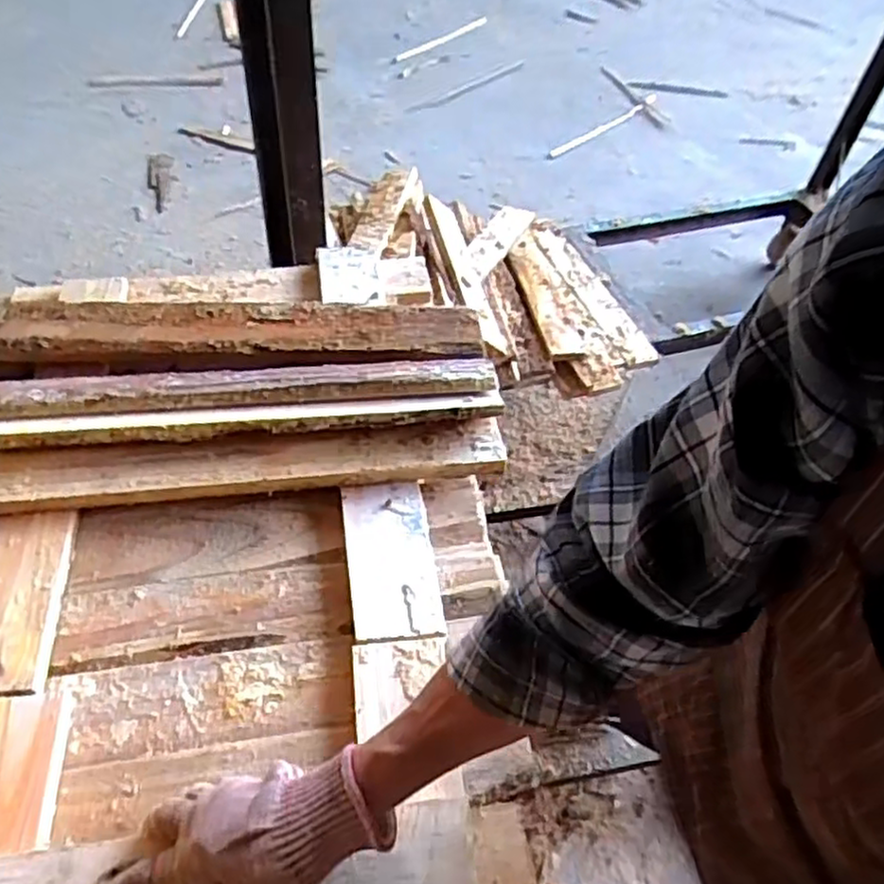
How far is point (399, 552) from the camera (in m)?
0.617
